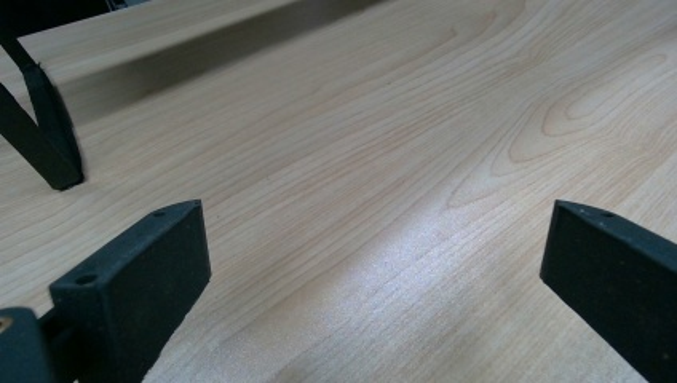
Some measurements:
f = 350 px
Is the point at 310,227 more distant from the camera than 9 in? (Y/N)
N.
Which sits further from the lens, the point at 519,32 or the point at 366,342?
point at 519,32
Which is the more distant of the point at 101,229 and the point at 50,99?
point at 50,99
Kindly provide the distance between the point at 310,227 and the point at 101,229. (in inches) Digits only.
3.8
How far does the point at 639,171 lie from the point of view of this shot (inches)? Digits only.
6.2
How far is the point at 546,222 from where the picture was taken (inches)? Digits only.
5.5
